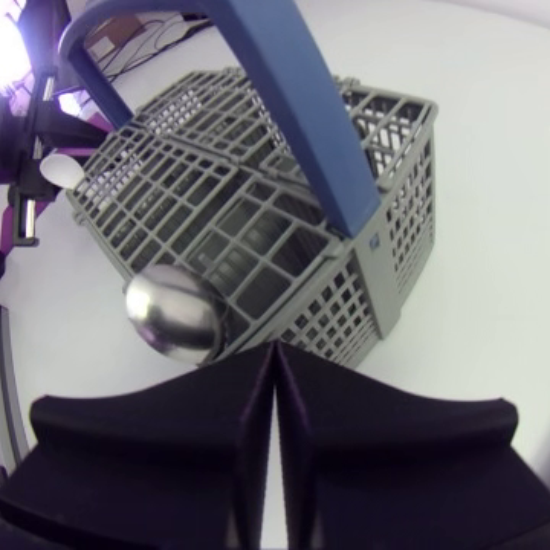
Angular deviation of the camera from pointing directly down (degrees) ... 37 degrees
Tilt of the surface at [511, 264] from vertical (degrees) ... 90 degrees
